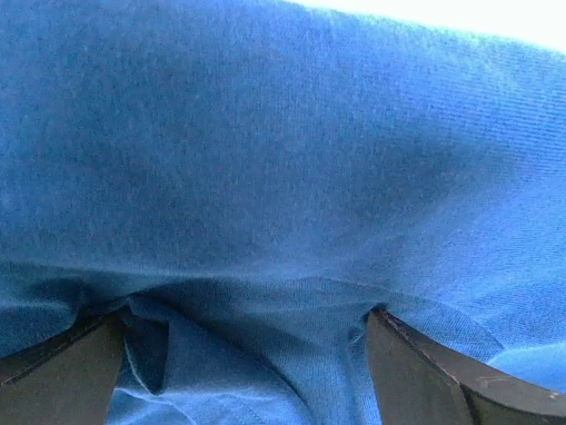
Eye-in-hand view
**How far laterally do the gripper fingers have to travel to be aligned with the blue cloth at (245, 173)?**
Right 3 mm.

**How far from the camera would you say the blue cloth at (245, 173) is?**
96 mm.

